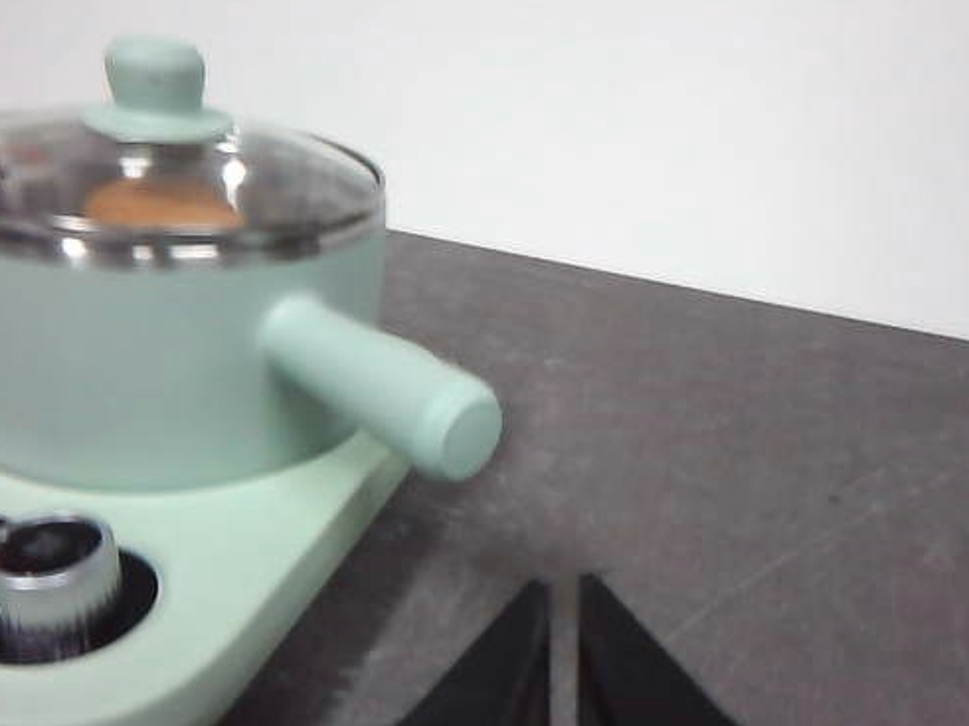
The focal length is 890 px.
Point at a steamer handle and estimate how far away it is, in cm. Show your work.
Pixel: (384, 386)
Edges: (357, 428), (402, 340)
Size in pixels = √((402 − 357)² + (428 − 340)²) = 99 px
Actual size ≈ 3.0 cm
Distance = focal length × actual size / size in pixels = 890 × 3.0 / 99 = 27.0 cm
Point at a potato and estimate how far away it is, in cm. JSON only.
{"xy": [161, 206], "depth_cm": 27.2}
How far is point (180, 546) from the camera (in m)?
0.276
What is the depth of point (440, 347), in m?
0.563
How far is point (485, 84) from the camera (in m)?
0.681
